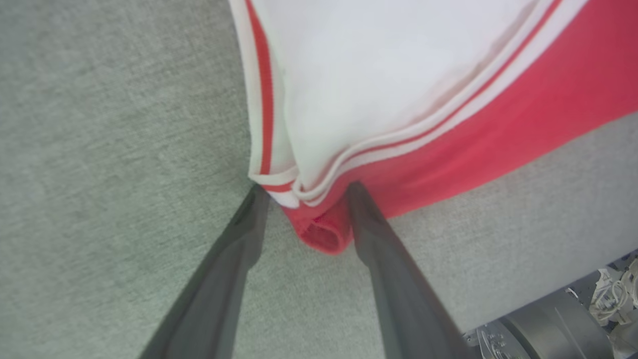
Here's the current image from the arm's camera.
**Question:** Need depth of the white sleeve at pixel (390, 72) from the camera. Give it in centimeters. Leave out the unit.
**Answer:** 8.1

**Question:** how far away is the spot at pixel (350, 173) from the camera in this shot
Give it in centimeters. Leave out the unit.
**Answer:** 9.4

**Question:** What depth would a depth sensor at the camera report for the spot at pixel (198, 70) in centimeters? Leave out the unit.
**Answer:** 7.5

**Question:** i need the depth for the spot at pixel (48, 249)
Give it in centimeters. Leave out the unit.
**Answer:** 8.9

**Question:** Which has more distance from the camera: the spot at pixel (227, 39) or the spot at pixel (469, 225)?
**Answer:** spot at pixel (469, 225)

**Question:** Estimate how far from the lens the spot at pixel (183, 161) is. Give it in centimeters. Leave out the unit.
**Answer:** 8.4

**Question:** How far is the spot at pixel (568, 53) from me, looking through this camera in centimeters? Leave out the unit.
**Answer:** 8.5

